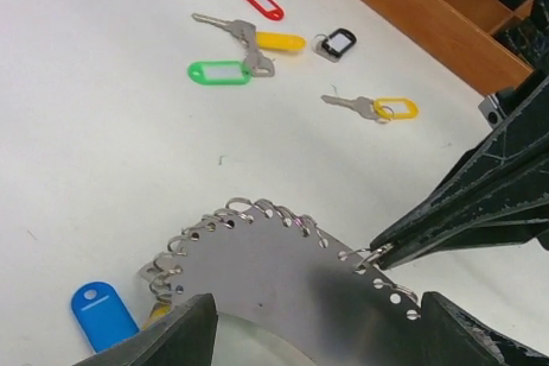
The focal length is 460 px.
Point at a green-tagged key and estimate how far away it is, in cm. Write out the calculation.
Pixel: (204, 71)
Edges: (187, 73), (249, 73)
Size in the image = 249 - 187 = 62 px
True size: about 4.8 cm
Depth = focal length * true size / size in the image = 460 * 4.8 / 62 = 35.6 cm
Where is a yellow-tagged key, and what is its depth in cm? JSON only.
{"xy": [391, 107], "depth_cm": 40.9}
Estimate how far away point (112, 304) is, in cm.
23.1
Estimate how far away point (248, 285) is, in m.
0.207
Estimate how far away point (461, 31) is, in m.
0.448
